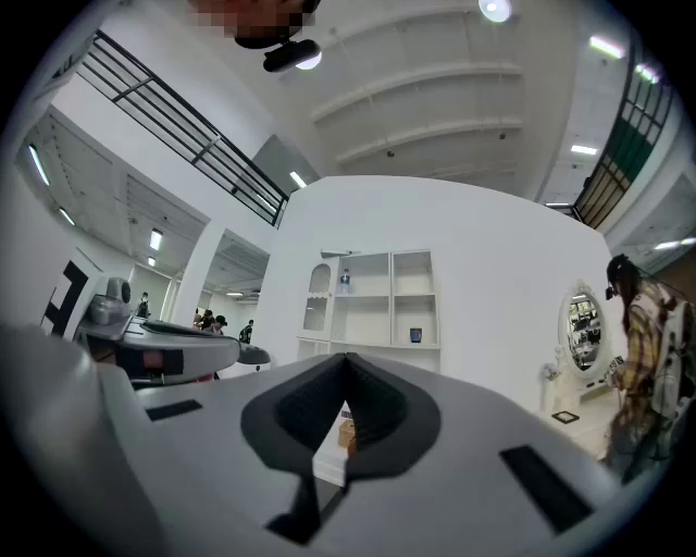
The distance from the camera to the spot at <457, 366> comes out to 0.86 m.
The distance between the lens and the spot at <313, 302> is 1.19 m.
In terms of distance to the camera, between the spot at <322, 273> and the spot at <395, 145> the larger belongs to the spot at <395, 145>.
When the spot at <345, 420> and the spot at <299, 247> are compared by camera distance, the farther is the spot at <299, 247>.
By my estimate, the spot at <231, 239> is 2.01 m from the camera.
